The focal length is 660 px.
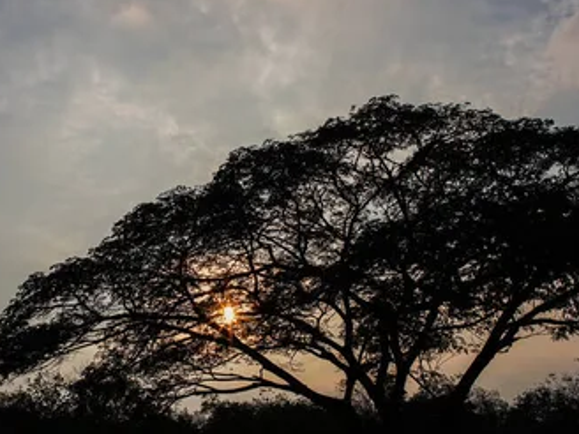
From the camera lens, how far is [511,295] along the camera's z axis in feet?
42.4

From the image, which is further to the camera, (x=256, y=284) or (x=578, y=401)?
(x=578, y=401)

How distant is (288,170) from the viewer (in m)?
13.4

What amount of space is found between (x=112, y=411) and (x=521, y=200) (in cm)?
1069

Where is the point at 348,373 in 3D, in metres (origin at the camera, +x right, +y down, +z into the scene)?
(1.31, 3.46, 14.63)

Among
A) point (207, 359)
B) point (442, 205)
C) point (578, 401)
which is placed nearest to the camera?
point (442, 205)

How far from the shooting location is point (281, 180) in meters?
13.4

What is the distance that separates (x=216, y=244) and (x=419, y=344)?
4.52m

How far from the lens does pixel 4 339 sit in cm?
1332

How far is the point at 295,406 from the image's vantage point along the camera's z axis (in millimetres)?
28996

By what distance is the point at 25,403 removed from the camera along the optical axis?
29.0m

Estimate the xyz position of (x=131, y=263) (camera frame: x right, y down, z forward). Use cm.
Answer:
(-332, 98, 1371)

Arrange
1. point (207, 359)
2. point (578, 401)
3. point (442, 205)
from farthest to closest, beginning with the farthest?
point (578, 401), point (207, 359), point (442, 205)

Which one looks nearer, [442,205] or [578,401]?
[442,205]

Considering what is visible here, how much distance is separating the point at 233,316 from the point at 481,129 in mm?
6367

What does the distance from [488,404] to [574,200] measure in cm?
2899

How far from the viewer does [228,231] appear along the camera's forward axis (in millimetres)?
13178

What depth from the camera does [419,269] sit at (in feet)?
40.8

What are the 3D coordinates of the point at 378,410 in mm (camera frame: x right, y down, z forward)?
(1974, 4291, 14654)

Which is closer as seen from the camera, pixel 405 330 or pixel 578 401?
pixel 405 330

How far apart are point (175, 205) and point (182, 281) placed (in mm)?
1579

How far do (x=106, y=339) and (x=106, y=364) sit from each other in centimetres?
54

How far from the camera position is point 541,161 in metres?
13.4
